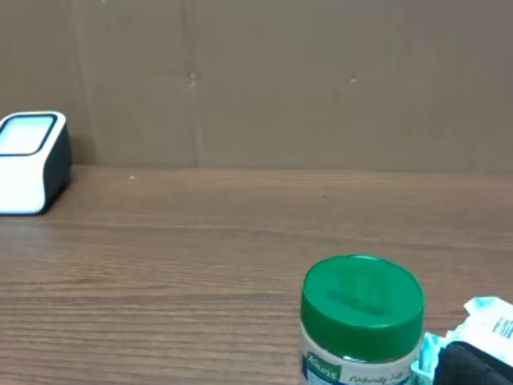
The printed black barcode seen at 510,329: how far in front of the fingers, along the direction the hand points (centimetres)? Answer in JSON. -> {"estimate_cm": 13.6}
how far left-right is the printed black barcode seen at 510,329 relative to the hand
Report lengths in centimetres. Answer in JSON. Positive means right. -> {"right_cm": 16.6}
